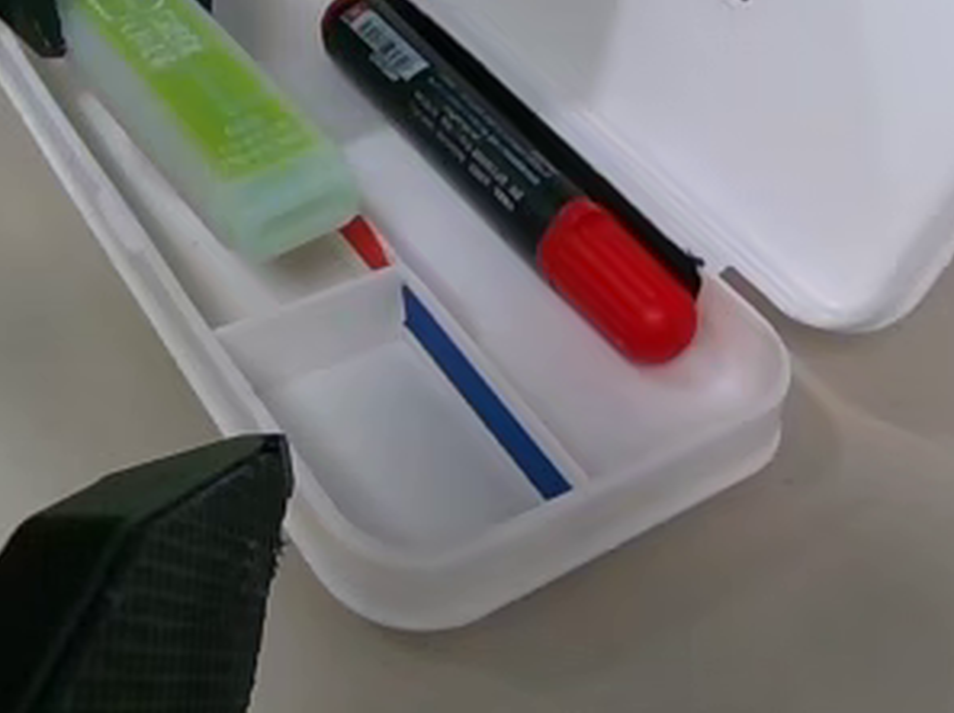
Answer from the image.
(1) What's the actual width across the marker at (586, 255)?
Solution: 1.6 cm.
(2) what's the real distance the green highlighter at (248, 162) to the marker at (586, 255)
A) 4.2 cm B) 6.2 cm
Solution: B
